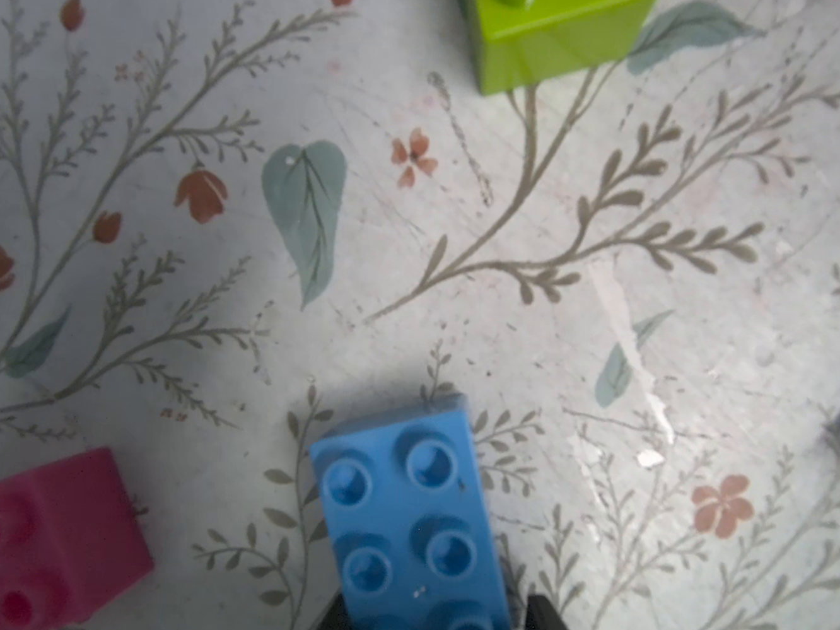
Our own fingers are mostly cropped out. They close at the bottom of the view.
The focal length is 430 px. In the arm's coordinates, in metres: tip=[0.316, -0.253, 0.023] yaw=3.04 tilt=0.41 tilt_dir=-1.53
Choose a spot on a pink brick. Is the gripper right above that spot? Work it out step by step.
Pink brick: pixel (19, 555)
Spot straight below the gripper: (449, 618)
Offset right in the picture ~ -0.089 m
Offset up in the picture ~ 0.017 m
Picture right, in the arm's axes = (cos(yaw), sin(yaw)) = (cos(3.04), sin(3.04)) = (-0.995, 0.101)
Picture up, in the arm's axes = (-sin(yaw), cos(yaw)) = (-0.101, -0.995)
Move = offset right * picture right + offset up * picture up = -0.089 * (-0.995, 0.101) + 0.017 * (-0.101, -0.995) = (0.087, -0.026) m
New position = tip + move = (0.316, -0.253) + (0.087, -0.026) = (0.403, -0.279) m
Distance to move = sqrt(0.087**2 + (-0.026)**2) = 0.091 m
Lined up (within 0.02 m)? 0.091 >= 0.02, so no
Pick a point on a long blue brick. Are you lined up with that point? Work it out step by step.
Long blue brick: pixel (407, 523)
Spot straight below the gripper: (449, 618)
Offset right in the picture ~ -0.008 m
Offset up in the picture ~ 0.025 m
Picture right, in the arm's axes = (cos(yaw), sin(yaw)) = (cos(3.04), sin(3.04)) = (-0.995, 0.101)
Picture up, in the arm's axes = (-sin(yaw), cos(yaw)) = (-0.101, -0.995)
Move = offset right * picture right + offset up * picture up = -0.008 * (-0.995, 0.101) + 0.025 * (-0.101, -0.995) = (0.005, -0.026) m
New position = tip + move = (0.316, -0.253) + (0.005, -0.026) = (0.321, -0.279) m
Distance to move = sqrt(0.005**2 + (-0.026)**2) = 0.026 m
Lined up (within 0.02 m)? 0.026 >= 0.02, so no
